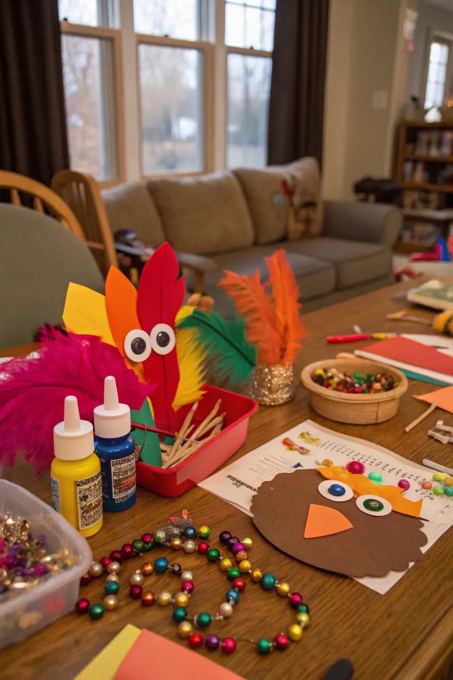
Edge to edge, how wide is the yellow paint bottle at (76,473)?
43 mm.
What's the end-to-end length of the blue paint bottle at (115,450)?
124 mm.
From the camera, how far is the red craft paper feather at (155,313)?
921 mm.
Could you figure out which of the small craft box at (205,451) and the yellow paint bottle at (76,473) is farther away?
The small craft box.
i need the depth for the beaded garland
749 mm.
